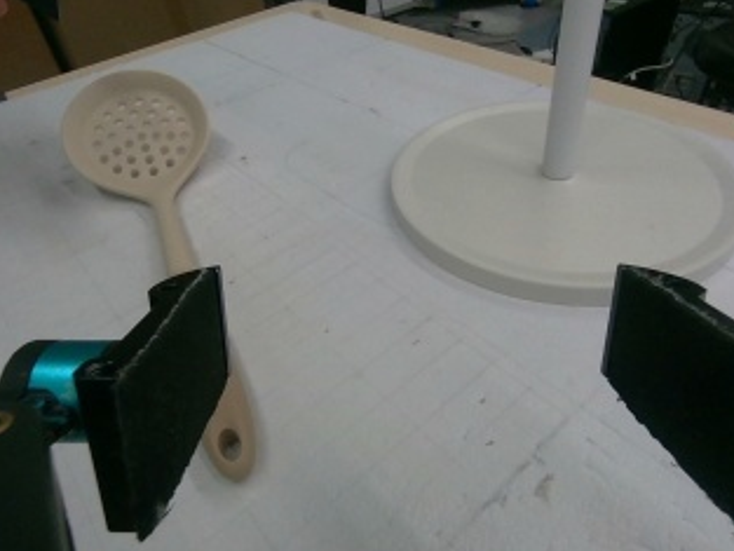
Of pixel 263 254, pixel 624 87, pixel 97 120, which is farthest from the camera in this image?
pixel 624 87

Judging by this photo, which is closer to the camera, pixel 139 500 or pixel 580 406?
pixel 139 500

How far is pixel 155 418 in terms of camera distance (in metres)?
0.073

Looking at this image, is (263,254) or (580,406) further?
(263,254)

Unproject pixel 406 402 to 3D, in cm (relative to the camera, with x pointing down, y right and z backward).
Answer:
(5.5, 1.7, -22.0)

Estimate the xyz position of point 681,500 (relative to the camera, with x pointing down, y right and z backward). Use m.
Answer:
(0.080, 0.111, -0.180)

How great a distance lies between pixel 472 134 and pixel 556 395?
0.698ft

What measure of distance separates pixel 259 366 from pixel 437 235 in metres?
0.119

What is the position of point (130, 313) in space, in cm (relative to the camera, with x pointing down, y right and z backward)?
(2.0, -12.9, -27.5)

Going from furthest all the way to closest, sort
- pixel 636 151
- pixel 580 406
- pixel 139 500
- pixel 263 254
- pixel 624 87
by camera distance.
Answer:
pixel 624 87 → pixel 636 151 → pixel 263 254 → pixel 580 406 → pixel 139 500

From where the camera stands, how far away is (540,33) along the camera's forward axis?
1826 mm

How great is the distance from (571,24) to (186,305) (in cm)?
25.6

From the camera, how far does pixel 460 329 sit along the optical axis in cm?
24.7

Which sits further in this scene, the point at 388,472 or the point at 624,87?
the point at 624,87

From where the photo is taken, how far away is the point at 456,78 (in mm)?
464

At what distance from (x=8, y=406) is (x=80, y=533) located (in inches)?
6.40

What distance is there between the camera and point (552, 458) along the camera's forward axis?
19.6cm

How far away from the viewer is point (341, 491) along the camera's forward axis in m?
0.193

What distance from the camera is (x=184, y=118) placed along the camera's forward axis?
1.261 feet

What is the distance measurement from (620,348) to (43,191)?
41.3cm

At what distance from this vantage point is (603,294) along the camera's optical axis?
0.246 metres

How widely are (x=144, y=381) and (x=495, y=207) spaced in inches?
10.11

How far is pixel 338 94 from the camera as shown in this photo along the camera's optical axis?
1.510 ft
